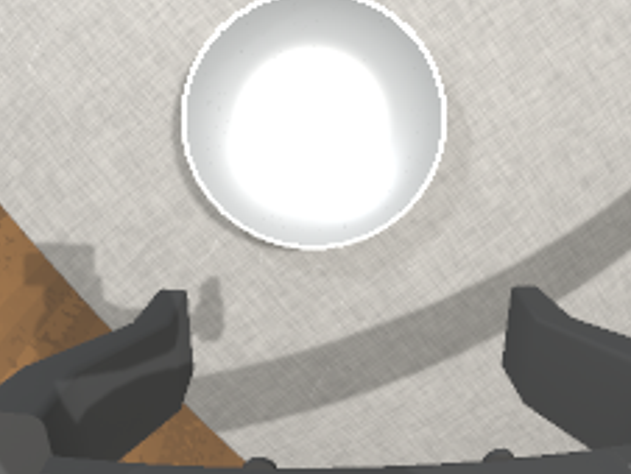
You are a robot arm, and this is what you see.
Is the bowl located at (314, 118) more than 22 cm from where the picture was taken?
Yes.
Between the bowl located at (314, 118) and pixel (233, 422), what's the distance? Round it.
Looks like 28 cm.
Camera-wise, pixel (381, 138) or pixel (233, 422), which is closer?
It looks like pixel (381, 138) is nearer.
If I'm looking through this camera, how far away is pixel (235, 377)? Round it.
Roughly 53 cm from the viewpoint.
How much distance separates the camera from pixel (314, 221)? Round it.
Depth: 46 cm.
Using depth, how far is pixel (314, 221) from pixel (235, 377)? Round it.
Around 17 cm.
